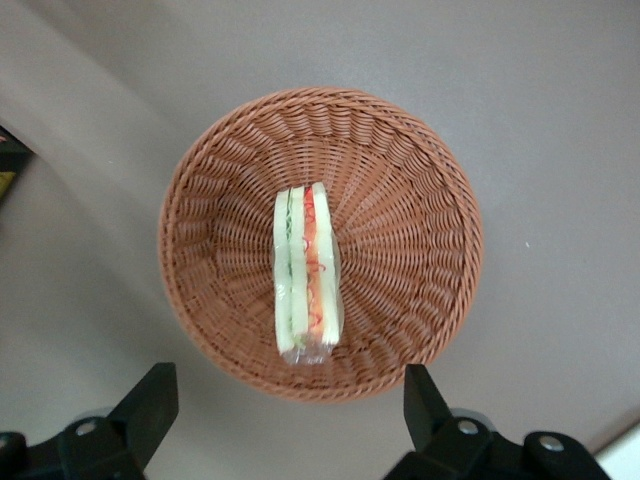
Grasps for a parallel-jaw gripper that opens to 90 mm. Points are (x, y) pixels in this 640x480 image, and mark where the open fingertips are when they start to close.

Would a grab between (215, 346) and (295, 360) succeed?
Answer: No

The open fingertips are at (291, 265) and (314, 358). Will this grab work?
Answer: No

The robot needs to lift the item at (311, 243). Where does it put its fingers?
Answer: [[270, 297], [345, 286]]

